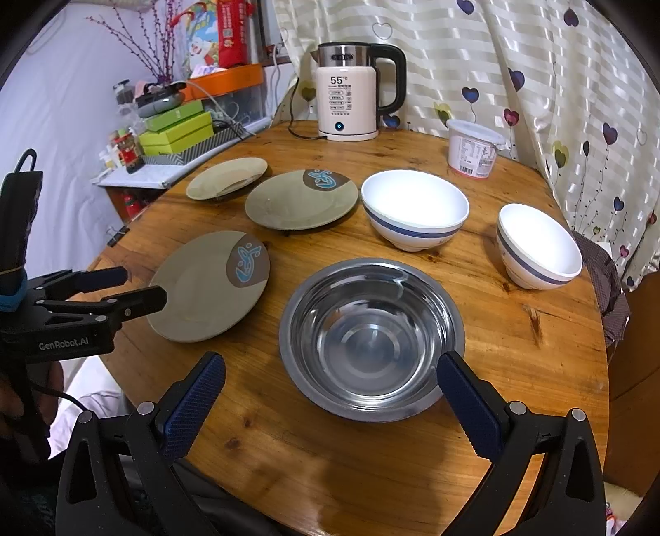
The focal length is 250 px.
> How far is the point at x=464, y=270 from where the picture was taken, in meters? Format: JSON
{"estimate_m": 0.245}
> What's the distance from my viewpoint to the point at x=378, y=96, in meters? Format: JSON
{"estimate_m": 0.448}
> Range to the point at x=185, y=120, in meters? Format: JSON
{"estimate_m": 0.503}
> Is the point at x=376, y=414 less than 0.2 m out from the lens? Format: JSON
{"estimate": true}
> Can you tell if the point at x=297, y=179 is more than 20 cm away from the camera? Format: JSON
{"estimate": true}
